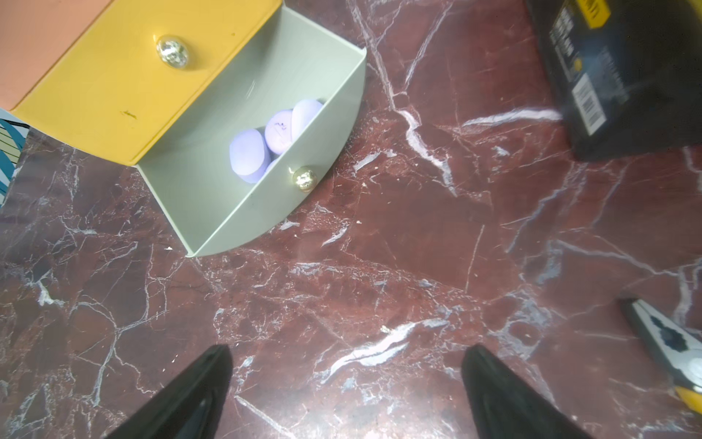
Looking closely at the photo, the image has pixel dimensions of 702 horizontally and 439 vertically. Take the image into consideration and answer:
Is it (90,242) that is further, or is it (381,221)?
(90,242)

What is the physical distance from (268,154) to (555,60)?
288 millimetres

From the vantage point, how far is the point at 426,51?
0.29 meters

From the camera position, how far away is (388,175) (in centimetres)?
26.9

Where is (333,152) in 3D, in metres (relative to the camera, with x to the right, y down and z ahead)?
(-0.011, -0.060, 0.248)

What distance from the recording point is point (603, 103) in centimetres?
17.7

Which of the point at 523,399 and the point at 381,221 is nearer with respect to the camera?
the point at 523,399

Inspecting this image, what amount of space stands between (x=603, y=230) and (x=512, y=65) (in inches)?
6.81

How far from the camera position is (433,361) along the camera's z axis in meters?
0.21

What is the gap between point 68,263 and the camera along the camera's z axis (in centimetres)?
38.9

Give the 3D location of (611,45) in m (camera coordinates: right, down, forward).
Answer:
(0.179, -0.106, 0.165)

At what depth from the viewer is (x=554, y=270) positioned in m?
0.20

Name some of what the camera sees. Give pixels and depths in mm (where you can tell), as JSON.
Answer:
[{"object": "peach drawer", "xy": [38, 38]}, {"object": "yellow drawer", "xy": [125, 83], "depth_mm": 198}, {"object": "lilac cases", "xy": [251, 152], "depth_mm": 273}]

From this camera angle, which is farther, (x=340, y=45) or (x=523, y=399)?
(x=340, y=45)

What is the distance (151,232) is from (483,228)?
1.386ft

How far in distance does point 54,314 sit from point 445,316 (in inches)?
21.47

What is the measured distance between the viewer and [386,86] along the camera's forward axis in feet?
0.98

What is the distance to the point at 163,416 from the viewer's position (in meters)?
0.06
